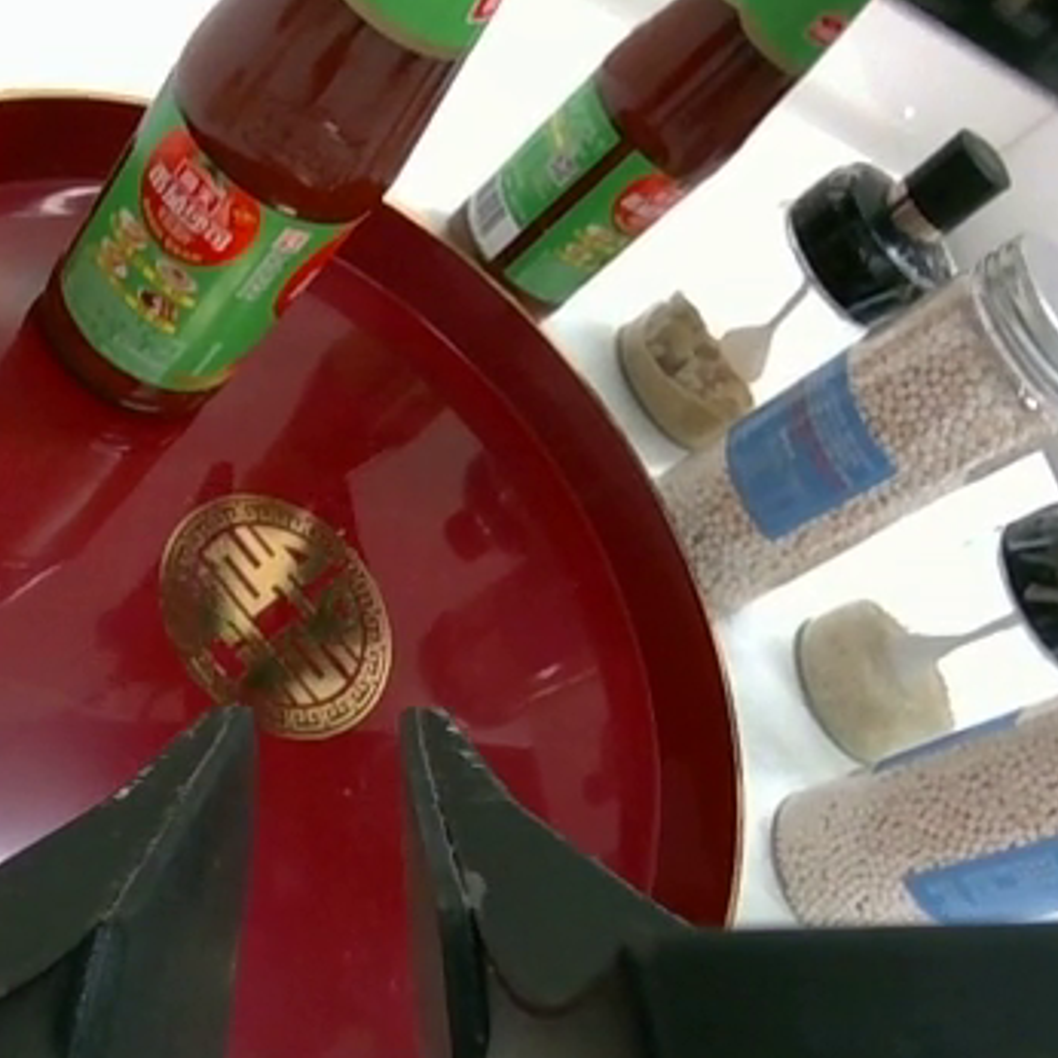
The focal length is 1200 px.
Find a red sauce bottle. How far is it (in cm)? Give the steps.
Pixel: (298, 102)
Edge pixels: (192, 35), (406, 161)
Size in the image = sqrt((406 - 192)**2 + (161 - 35)**2) = 248 px
Real size ~ 5.1 cm
Distance from the camera = focal length * real size / size in the image = 1200 * 5.1 / 248 = 24.7 cm
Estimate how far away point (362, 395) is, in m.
0.371
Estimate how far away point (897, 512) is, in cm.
38.7
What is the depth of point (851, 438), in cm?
37.3
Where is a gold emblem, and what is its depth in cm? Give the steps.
Pixel: (276, 622)
Edge pixels: (183, 522), (369, 708)
Size in the image = sqrt((369 - 183)**2 + (708 - 522)**2) = 263 px
Real size ~ 7.0 cm
Distance from the camera = focal length * real size / size in the image = 1200 * 7.0 / 263 = 31.9 cm
